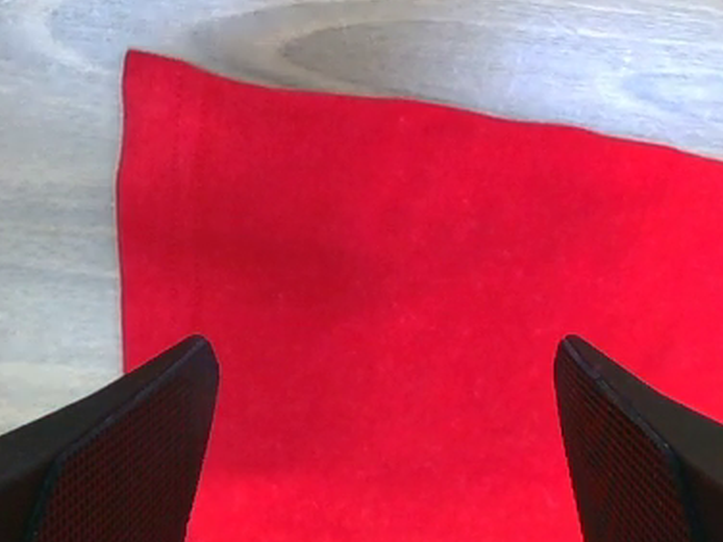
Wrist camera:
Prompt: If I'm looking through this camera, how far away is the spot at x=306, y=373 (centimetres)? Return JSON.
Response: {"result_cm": 22.0}

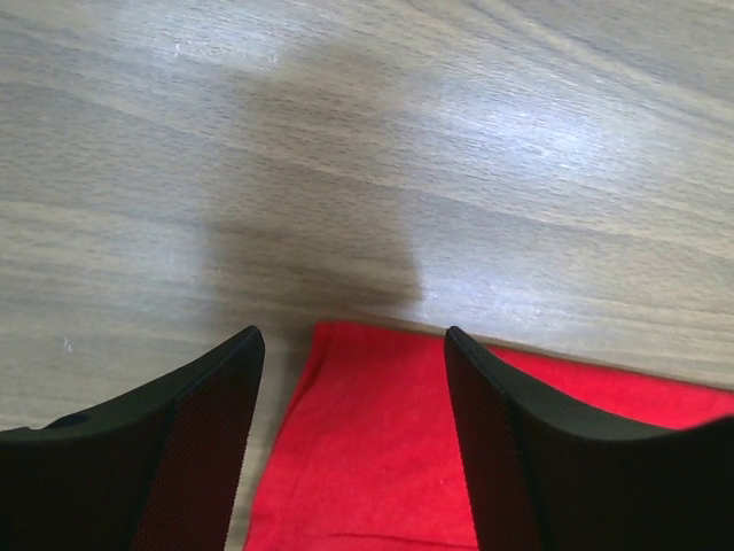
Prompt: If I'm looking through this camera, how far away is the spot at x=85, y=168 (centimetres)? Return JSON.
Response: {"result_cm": 13.4}

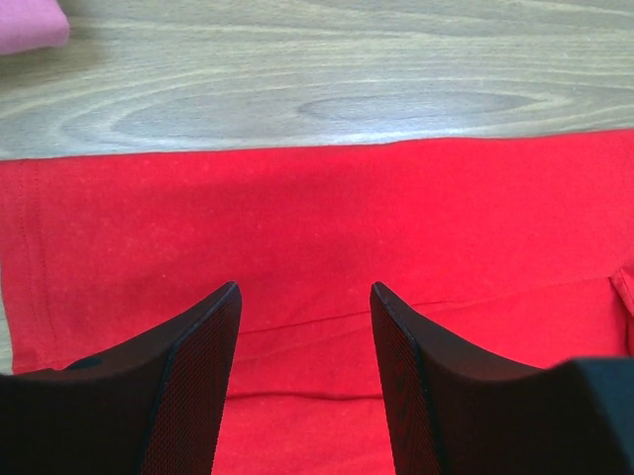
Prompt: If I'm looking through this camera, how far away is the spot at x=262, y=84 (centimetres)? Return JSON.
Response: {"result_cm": 20.8}

